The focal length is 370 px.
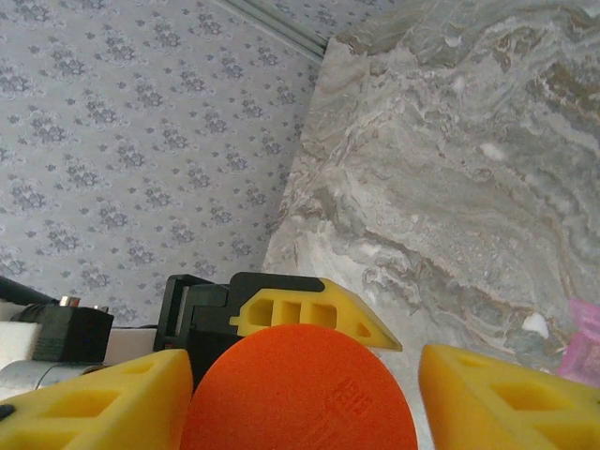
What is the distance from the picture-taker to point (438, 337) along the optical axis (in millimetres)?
385

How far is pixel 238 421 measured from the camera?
0.267 ft

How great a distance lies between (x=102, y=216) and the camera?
0.655 m

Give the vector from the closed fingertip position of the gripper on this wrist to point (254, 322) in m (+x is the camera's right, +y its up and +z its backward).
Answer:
(-0.022, -0.009, -0.072)

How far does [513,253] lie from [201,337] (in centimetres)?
30.0

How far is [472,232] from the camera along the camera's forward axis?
383 mm

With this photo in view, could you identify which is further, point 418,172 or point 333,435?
point 418,172

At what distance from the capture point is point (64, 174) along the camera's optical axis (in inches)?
24.31

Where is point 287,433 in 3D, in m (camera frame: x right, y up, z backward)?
(-0.003, -0.046, -0.080)

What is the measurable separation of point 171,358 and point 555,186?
1.178ft

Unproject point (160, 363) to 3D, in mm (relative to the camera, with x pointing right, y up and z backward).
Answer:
(-31, -31, -81)

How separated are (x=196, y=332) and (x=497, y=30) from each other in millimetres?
459

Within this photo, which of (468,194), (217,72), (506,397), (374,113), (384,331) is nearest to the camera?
(506,397)

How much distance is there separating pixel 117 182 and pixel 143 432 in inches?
26.60

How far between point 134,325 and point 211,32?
58.9cm

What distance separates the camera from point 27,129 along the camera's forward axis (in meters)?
0.585

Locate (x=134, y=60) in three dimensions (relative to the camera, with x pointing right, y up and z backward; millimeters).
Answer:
(-298, 294, -648)

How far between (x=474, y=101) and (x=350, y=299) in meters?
0.363

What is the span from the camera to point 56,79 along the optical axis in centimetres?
59.5

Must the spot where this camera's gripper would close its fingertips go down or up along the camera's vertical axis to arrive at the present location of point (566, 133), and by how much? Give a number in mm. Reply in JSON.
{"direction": "up", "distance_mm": 119}

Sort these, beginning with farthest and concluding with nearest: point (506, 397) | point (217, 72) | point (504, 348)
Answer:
point (217, 72) → point (504, 348) → point (506, 397)

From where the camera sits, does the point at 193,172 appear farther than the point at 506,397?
Yes

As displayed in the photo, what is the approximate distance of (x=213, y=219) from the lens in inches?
29.88

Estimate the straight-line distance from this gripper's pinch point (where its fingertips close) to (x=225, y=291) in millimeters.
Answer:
88

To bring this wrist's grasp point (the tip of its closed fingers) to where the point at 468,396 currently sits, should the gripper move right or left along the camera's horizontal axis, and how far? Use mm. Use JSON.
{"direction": "right", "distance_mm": 30}

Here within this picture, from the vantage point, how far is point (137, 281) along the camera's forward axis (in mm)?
699
